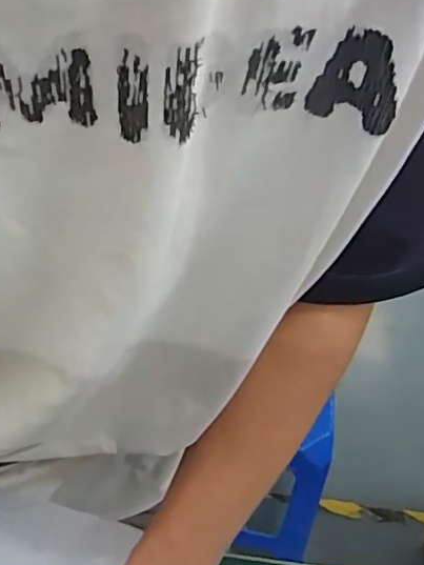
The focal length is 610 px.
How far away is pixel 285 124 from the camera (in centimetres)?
25.3

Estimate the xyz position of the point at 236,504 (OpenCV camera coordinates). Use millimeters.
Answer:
(15, 142, 388)

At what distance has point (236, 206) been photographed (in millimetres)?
280

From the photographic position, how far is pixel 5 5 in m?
0.181

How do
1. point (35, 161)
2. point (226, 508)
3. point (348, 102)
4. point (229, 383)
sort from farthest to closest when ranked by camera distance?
point (226, 508) > point (229, 383) > point (348, 102) > point (35, 161)

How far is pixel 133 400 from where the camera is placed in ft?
1.213

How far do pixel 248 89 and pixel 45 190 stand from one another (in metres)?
0.085

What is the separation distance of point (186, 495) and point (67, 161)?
9.87 inches

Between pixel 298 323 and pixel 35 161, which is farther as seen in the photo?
pixel 298 323

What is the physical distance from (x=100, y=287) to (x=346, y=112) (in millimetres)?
124

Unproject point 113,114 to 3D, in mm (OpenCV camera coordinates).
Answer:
(-35, -59, 214)

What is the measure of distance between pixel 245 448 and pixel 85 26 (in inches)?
10.85

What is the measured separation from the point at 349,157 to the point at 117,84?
0.342 ft

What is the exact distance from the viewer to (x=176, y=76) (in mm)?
197

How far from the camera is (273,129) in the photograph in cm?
25.4

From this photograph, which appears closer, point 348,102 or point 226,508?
point 348,102

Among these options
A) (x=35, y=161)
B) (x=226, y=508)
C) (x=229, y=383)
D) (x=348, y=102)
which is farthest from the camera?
(x=226, y=508)

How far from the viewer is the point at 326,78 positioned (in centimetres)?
24.2

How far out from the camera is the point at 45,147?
0.718 ft

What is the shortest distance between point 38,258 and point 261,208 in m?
0.102

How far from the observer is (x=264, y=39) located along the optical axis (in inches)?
8.46

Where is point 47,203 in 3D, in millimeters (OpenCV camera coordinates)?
(-64, -31, 233)
